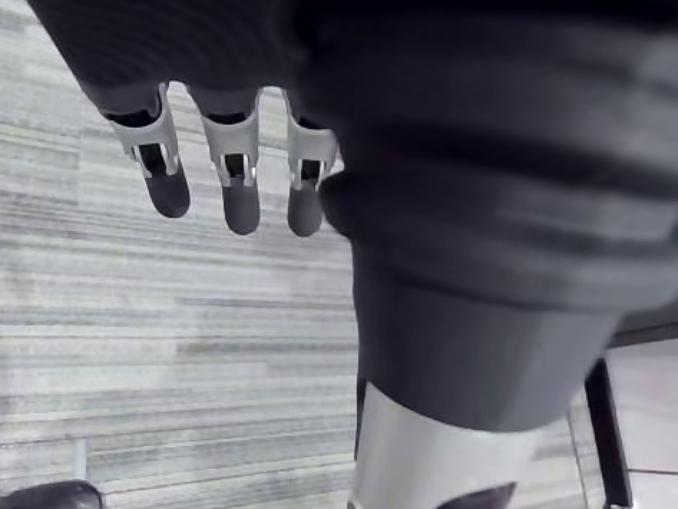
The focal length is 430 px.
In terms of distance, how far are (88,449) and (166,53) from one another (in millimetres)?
582

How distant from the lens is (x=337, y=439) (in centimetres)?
66.7

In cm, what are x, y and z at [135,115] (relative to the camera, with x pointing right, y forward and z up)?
(-6.3, 13.4, 4.3)

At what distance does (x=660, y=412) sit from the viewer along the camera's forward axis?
83.6cm

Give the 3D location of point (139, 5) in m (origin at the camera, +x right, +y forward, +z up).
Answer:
(-0.030, 0.067, 0.037)

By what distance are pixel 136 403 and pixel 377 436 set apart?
586 millimetres

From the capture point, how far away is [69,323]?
0.541 m

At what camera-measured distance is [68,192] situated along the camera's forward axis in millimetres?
592

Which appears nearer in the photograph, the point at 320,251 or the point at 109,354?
the point at 109,354

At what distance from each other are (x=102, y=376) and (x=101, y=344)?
4.1cm

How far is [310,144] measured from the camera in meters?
0.150

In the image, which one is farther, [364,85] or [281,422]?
[281,422]

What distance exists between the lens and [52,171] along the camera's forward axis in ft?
1.938

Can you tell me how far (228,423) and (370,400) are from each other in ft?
1.976

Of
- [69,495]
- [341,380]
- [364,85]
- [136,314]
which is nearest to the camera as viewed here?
[364,85]

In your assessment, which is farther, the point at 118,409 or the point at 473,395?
the point at 118,409

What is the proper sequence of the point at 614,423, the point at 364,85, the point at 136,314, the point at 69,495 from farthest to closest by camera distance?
the point at 614,423
the point at 136,314
the point at 69,495
the point at 364,85

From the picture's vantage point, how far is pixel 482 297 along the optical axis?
47 millimetres

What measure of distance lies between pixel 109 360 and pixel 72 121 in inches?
13.77

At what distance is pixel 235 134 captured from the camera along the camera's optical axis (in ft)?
0.544

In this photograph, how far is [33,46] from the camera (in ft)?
2.076

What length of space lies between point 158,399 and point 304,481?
0.248 m

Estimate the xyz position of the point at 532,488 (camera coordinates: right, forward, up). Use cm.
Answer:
(36.8, 80.3, -44.5)
